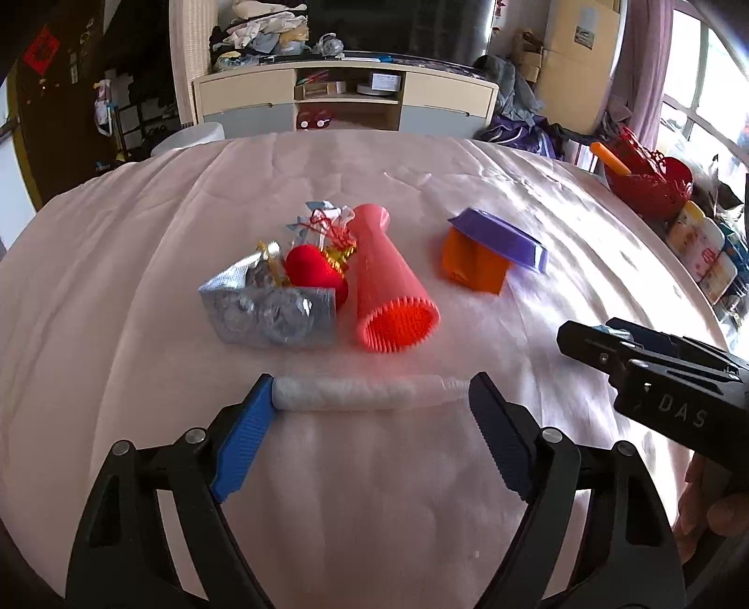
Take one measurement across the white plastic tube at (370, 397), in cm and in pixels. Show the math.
True size: about 1.4 cm
Opposite edges: (370, 378), (370, 411)
Apparent size = 411 - 378 = 33 px
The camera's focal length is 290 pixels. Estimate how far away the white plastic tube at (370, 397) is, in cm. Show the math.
Depth = focal length * true size / apparent size = 290 * 1.4 / 33 = 12.3 cm
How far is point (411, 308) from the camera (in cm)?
12.2
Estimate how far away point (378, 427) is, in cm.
11.1
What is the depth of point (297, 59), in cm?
102.6
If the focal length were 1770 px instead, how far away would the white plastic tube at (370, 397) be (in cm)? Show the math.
Depth = focal length * true size / apparent size = 1770 * 1.4 / 33 = 75.1 cm
